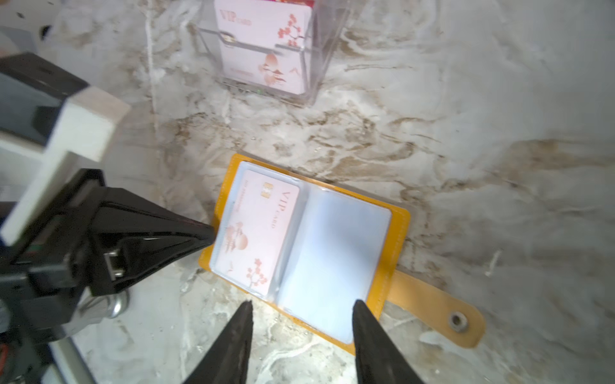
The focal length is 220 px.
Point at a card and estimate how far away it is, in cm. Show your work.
Position in the image: (259, 220)
Endpoints: (238, 283), (273, 178)
Span in pixels = sqrt((273 - 238)^2 + (283 - 178)^2) = 111 px
Actual span: about 8.7 cm
Distance from the camera = focal length * actual span / span in pixels = 220 * 8.7 / 111 = 17.2 cm
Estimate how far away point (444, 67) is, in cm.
16.6
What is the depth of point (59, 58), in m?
0.313
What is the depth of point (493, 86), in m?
0.155
